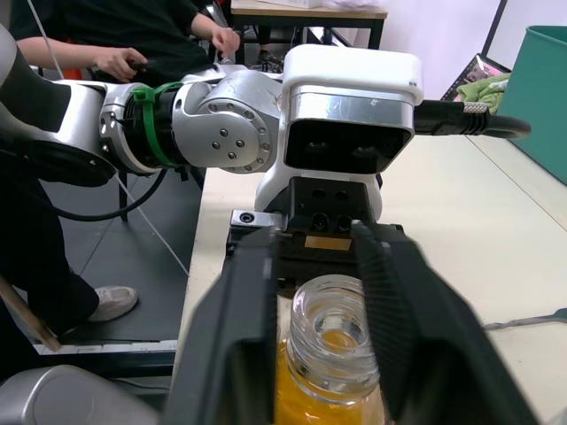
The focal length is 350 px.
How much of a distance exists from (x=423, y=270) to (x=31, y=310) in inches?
44.23

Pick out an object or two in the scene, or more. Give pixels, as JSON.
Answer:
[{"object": "person", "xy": [132, 36]}]

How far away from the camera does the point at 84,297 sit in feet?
3.231

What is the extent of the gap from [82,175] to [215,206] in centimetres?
13.5

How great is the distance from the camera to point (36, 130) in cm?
23.1

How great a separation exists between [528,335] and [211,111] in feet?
0.933

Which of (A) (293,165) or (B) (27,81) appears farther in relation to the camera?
(B) (27,81)

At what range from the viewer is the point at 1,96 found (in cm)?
21.0

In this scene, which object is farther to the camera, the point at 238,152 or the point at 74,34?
the point at 74,34

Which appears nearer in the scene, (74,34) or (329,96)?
(329,96)

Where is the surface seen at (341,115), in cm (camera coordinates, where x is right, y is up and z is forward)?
(1.8, 3.0, 11.0)

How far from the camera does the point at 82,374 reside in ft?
1.143

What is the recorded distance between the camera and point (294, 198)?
13.7 centimetres

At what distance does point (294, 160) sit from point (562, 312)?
0.922 ft

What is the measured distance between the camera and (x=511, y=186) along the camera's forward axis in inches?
17.34

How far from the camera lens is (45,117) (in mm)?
234

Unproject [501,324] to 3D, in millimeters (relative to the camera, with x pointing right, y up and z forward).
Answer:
(171, -90, 268)

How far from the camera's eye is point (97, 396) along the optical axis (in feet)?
1.117
